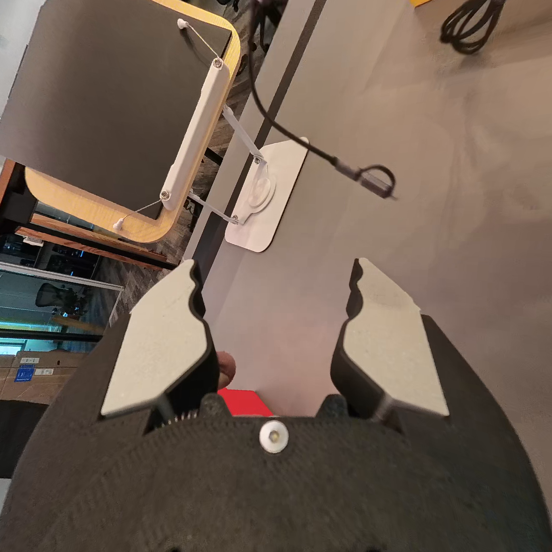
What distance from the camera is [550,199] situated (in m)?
0.187

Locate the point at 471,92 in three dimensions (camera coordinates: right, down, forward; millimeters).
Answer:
(210, -197, 248)

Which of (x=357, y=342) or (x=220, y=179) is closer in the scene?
(x=357, y=342)

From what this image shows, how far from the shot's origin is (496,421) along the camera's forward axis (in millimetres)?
55

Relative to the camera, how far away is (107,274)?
4.816 m

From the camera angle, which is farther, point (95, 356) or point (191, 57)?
point (191, 57)

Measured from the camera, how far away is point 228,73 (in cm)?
32.4

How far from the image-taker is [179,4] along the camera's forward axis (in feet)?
1.080

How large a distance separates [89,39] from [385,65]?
0.432 m

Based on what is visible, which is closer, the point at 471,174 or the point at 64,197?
the point at 471,174

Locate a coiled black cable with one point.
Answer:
(469,26)

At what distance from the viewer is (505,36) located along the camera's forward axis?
240mm

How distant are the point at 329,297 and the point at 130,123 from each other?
371 millimetres

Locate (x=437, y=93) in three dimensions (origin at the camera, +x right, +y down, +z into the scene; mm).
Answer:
(191, -217, 275)

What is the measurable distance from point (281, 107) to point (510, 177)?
1.516ft

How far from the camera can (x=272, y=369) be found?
0.339m

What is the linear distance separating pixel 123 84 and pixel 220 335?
42.0cm

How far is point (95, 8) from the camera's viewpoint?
1.098ft
